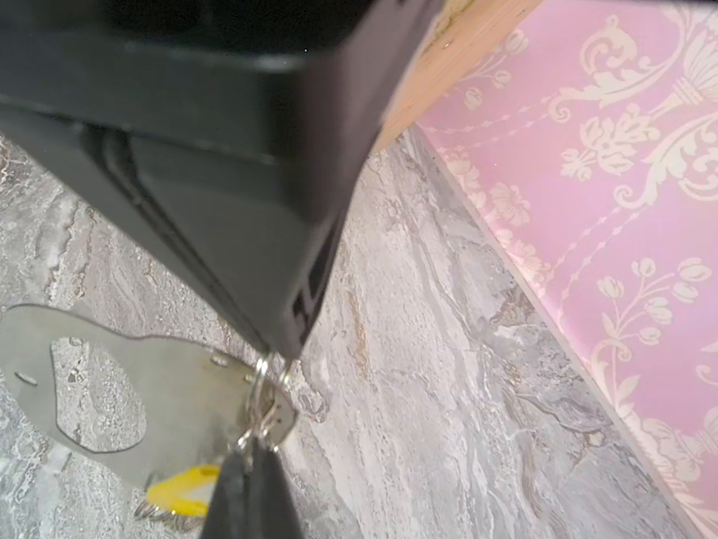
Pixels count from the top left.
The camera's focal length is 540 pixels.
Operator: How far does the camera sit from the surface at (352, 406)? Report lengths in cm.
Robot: 46.9 cm
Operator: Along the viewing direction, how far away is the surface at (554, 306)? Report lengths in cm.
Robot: 67.8 cm
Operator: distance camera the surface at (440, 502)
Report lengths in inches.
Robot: 19.2 in
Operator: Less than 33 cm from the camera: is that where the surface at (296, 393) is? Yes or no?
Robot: no
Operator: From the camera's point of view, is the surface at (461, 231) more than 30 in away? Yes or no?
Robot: no
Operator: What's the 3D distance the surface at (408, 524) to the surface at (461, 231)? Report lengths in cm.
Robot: 29.4 cm
